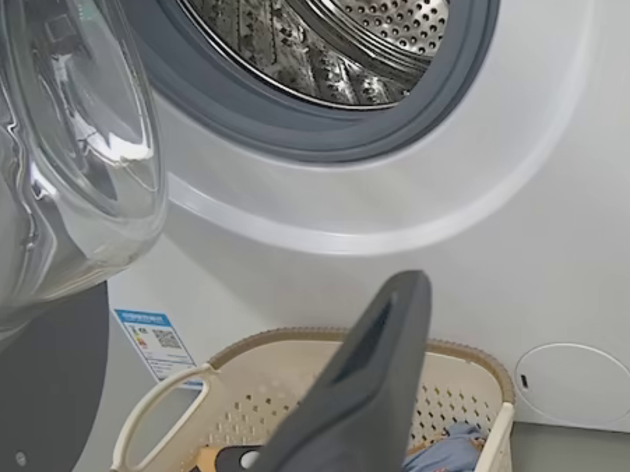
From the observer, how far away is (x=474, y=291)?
1.795 feet

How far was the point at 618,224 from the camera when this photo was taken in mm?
446

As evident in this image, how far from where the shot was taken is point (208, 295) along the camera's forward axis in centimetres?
70.1

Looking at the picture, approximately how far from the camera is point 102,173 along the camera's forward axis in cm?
35.5

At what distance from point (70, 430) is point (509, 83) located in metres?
0.316

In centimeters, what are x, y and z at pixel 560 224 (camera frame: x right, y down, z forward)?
(16.8, -0.7, 46.9)

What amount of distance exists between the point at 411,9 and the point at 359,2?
0.061 m

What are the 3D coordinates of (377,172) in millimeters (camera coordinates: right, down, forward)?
(46, -49, 543)

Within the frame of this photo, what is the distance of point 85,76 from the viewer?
1.245 ft

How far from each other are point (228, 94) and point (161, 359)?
336 millimetres

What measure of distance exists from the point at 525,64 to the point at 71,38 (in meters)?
0.249

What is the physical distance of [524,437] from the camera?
2.062 feet

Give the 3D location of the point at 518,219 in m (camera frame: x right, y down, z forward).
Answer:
(0.141, -0.010, 0.484)

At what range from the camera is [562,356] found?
1.798 ft

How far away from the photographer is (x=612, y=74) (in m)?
0.383

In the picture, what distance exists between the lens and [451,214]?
20.87 inches

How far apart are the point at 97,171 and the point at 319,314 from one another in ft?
1.073
